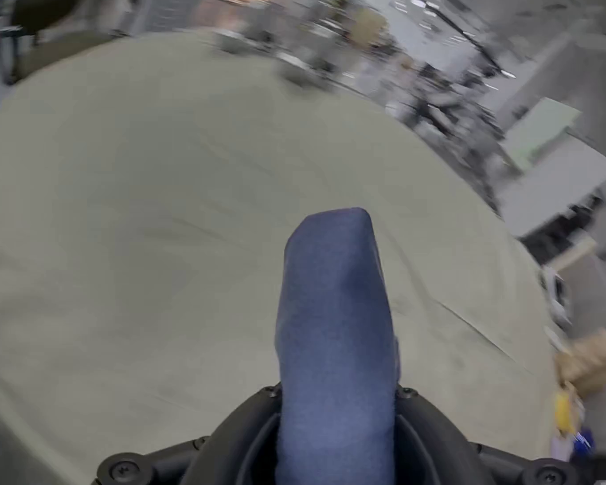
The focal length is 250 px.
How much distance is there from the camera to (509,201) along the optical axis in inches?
123.65

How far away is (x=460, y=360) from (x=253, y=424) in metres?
0.35

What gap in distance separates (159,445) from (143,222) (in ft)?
0.64

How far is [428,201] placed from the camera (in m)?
0.52

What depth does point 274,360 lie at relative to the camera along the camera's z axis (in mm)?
203

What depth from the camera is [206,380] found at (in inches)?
6.74

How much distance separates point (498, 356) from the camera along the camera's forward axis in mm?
342

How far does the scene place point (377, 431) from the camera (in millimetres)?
62

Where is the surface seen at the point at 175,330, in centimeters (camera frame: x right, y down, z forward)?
(-10.6, 6.8, 18.3)

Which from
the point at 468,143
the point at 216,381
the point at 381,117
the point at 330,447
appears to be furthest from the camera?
the point at 468,143

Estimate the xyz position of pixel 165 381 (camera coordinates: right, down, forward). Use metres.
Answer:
(-0.110, 0.100, 0.157)

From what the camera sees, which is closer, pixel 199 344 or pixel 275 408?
pixel 275 408

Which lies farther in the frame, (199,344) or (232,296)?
(232,296)

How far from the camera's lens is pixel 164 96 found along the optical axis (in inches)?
13.11

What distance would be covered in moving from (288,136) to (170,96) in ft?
0.69

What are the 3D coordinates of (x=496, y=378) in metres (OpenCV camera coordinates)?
(0.339, 0.237, 0.309)

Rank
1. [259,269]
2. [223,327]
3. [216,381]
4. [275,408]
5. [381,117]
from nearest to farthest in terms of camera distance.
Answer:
[275,408] < [216,381] < [223,327] < [259,269] < [381,117]

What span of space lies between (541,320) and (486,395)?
0.60 meters

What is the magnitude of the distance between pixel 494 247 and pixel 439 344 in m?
0.52

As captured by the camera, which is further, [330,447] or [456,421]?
[456,421]

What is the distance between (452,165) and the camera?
272.0 centimetres

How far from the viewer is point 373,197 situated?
0.41 metres

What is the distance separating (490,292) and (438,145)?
3.10 m
